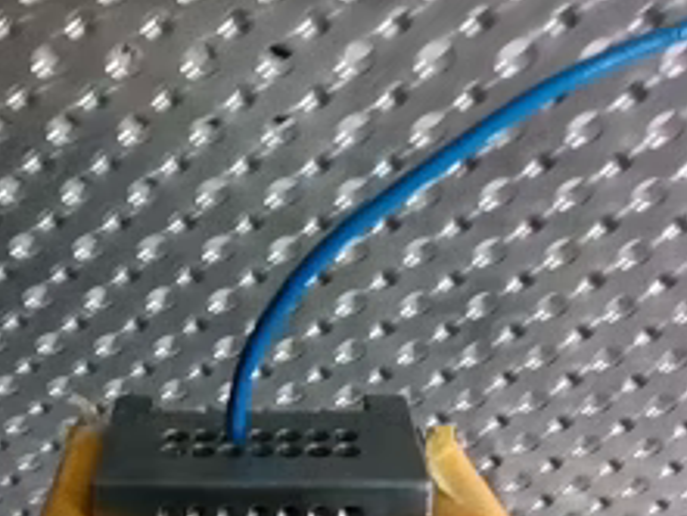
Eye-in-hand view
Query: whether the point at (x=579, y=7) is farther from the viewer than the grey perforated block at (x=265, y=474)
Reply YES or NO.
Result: YES.
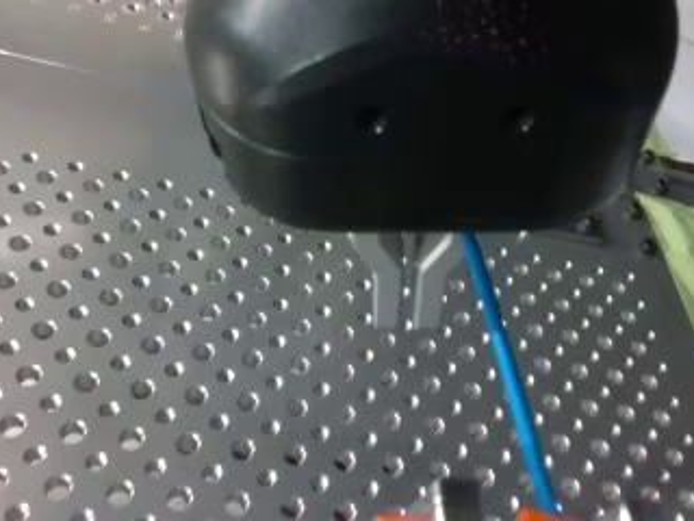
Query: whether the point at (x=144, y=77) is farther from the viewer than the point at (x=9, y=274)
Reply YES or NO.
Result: YES.
